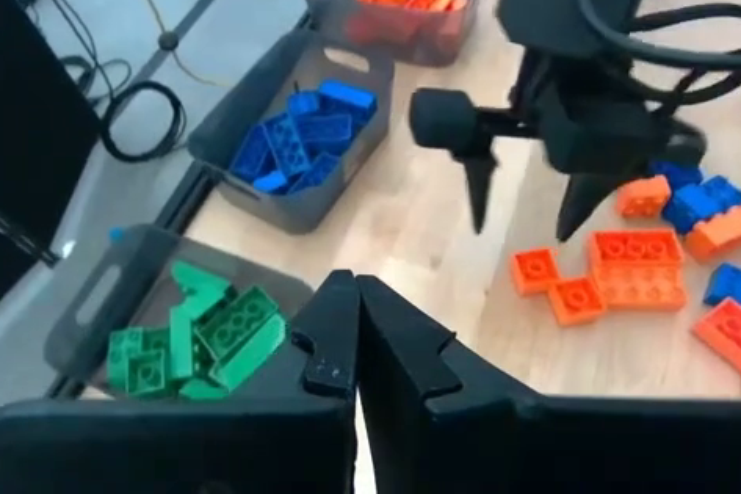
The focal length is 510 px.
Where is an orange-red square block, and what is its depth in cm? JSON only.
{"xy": [577, 300], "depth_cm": 41.5}
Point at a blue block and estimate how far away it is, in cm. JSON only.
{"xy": [740, 284], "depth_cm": 39.4}
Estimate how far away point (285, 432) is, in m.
0.034
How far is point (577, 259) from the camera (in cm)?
44.8
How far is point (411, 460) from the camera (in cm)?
6.8
